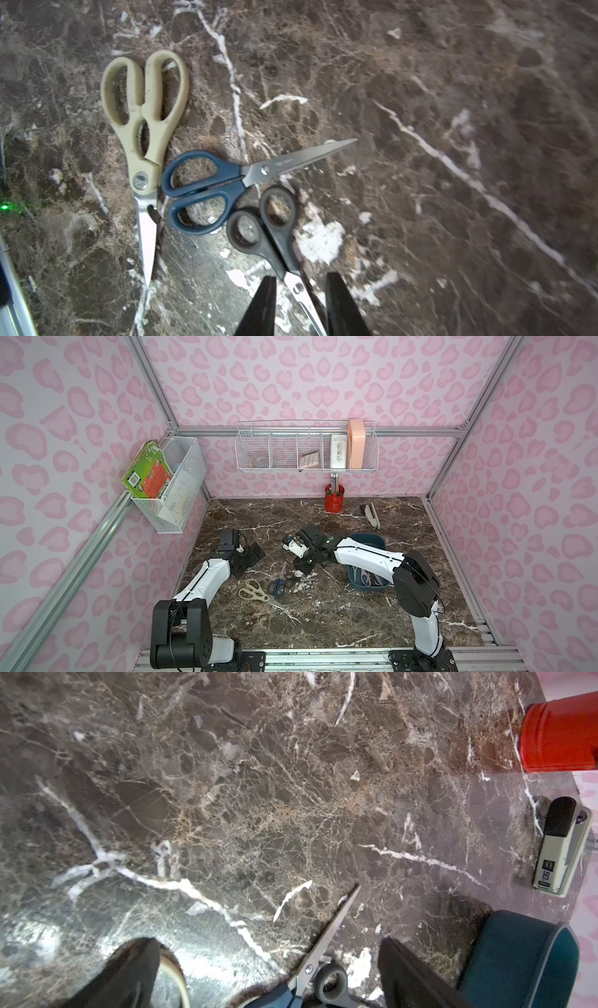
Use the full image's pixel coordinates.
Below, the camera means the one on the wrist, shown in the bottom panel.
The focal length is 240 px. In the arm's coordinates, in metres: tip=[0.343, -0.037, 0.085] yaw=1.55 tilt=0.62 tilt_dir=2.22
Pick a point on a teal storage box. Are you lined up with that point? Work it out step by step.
Teal storage box: at (524, 972)
Where the gripper would land, going straight down: (215, 888)
Gap right in the picture ≈ 0.338 m
Gap up in the picture ≈ -0.135 m
Picture right, in the arm's axes = (cos(yaw), sin(yaw)) = (cos(1.55), sin(1.55)) = (0.021, 1.000)
Picture up, in the arm's axes = (-sin(yaw), cos(yaw)) = (-1.000, 0.021)
Move = gap right × picture right + gap up × picture up = 0.338 × (0.021, 1.000) + (-0.135) × (-1.000, 0.021) = (0.142, 0.335) m
Target = tip + move = (0.343, -0.037) + (0.142, 0.335) = (0.485, 0.298) m
Distance to move = √(0.142² + 0.335²) = 0.364 m
Lined up (within 0.02 m)? 0.364 ≥ 0.02, so no
